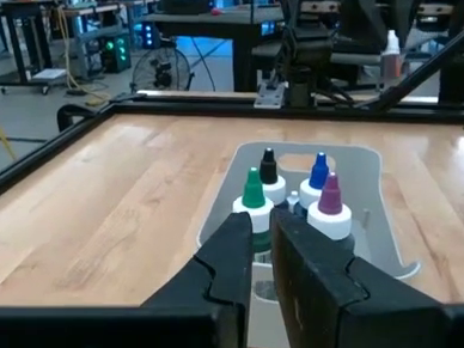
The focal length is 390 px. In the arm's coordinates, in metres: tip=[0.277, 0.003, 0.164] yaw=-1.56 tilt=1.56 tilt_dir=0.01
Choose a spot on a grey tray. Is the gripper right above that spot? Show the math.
Grey tray: at (356, 168)
Going straight down, the gripper lands: below the image
Gap right in the image ≈ 0.124 m
Gap up in the image ≈ 0.257 m
Image right, in the arm's axes = (cos(yaw), sin(yaw)) = (cos(-1.56), sin(-1.56)) = (0.011, -1.000)
Image up, in the arm's axes = (-sin(yaw), cos(yaw)) = (1.000, 0.011)
Move = gap right × image right + gap up × image up = 0.124 × (0.011, -1.000) + 0.257 × (1.000, 0.011) = (0.258, -0.121) m
Goal = tip + move = (0.277, 0.003) + (0.258, -0.121) = (0.535, -0.118) m
Length of the move = √(0.258² + (-0.121)²) = 0.285 m
Lined up (within 0.02 m)? 0.285 ≥ 0.02, so no
